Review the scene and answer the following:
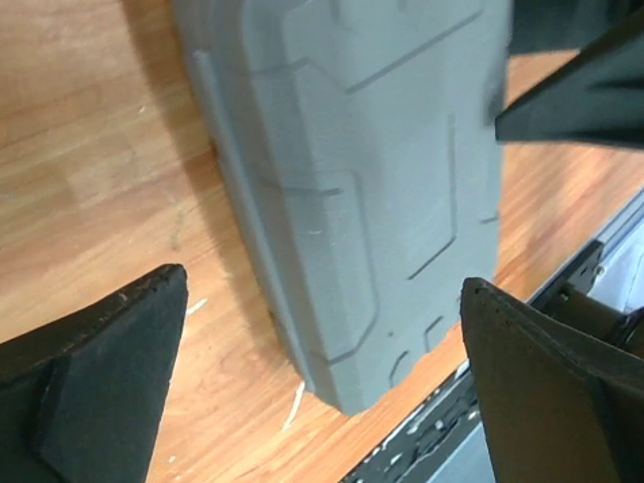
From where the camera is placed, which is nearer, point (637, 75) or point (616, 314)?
point (637, 75)

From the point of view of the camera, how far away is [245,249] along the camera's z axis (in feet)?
0.70

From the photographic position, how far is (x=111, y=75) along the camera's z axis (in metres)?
0.15

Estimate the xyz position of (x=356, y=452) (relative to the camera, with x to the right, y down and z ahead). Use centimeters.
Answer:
(2.4, 14.6, 37.1)

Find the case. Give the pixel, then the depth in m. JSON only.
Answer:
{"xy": [370, 118], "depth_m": 0.162}

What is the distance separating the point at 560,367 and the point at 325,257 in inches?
4.00

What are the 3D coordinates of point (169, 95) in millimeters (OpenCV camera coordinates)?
(-48, -46, 166)

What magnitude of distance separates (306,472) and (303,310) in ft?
0.59

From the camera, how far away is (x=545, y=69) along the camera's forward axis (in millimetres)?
331

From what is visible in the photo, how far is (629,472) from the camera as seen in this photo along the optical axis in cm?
6.6

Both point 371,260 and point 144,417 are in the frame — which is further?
point 371,260

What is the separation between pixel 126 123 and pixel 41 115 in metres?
0.02

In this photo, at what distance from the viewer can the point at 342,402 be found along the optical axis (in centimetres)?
23.5

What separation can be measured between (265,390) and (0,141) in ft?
0.57

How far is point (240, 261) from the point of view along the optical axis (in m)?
0.22

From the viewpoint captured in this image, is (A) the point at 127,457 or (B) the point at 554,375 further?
(A) the point at 127,457

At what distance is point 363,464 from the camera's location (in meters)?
0.39

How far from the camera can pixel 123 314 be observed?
0.353ft
